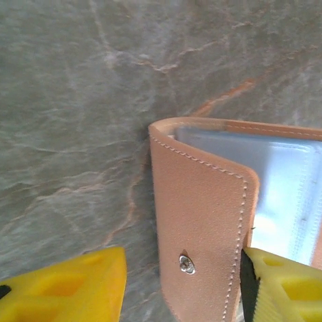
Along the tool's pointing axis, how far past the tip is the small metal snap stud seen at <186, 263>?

Something like 1.8 cm.

